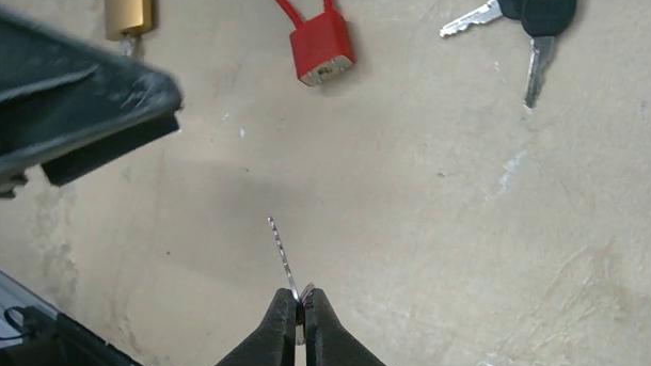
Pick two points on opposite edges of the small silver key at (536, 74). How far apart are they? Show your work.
Actual size ≈ 3.3 cm
Opposite edges: (530, 108), (543, 37)
Apparent size = √((543 - 530)² + (108 - 37)²) = 72 px
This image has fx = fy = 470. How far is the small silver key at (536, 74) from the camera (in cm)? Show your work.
Depth = focal length · actual size / apparent size = 470 · 3.3 / 72 = 21.5 cm
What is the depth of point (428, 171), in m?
0.256
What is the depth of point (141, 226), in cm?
42.4
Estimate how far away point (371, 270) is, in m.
0.284
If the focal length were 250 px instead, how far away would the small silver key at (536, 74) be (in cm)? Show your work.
Depth = focal length · actual size / apparent size = 250 · 3.3 / 72 = 11.5 cm
